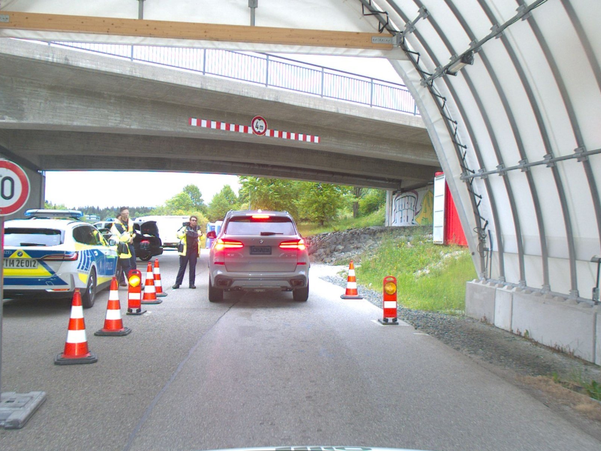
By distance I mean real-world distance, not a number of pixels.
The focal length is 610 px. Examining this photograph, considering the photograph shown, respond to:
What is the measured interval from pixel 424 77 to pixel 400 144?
17626 millimetres

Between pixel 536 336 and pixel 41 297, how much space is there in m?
7.62

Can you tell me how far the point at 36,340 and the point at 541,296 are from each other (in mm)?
6919

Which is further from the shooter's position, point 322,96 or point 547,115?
point 322,96

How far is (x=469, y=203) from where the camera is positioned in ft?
36.6

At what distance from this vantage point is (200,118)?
2250 cm

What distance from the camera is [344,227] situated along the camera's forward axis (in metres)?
44.6

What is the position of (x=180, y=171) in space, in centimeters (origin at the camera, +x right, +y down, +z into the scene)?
(-660, -284, 3329)

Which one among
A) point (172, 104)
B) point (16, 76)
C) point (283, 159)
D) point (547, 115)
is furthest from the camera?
point (283, 159)

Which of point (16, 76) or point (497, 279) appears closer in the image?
point (497, 279)

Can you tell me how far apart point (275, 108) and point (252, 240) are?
12.9 metres

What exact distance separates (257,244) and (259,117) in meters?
13.6

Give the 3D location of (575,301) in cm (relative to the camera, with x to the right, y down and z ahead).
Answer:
(360, 94, 800)

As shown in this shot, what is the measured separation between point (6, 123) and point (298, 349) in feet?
50.5

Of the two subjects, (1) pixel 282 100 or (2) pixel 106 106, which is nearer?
(2) pixel 106 106

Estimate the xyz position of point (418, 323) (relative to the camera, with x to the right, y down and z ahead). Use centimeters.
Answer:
(186, 146, 957)

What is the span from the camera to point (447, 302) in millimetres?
12531

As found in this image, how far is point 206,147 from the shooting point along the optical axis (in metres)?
28.3

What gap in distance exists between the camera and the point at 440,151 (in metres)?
11.1

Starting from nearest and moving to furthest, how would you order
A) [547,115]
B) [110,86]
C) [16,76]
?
1. [547,115]
2. [16,76]
3. [110,86]

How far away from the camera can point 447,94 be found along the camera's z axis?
1051 cm

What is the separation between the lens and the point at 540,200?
886cm

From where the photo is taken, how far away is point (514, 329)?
9.35m
